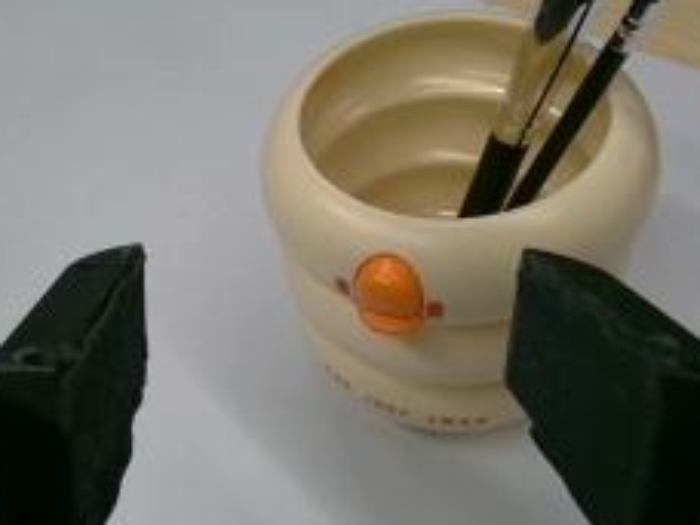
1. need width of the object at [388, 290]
The object at [388, 290]: about 1.6 cm.
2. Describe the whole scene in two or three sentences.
A cream-coloured ribbed cup with an orange beak-like piece on its front stands on a pale, plain surface. Two slim items with dark handles, which look like brushes, lean inside it. Two dark gripper fingers reach in from the left and right edges, and a bit of light tan material shows in the top right corner.
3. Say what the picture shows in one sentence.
The picture shows a cream cup with an orange beak-like piece on its front and two dark-handled items inside, seen between two dark gripper fingers.
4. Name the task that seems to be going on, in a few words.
Possibly reaching to grasp a cup
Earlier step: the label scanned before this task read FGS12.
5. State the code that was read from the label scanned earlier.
The label scanned earlier read FGS12.
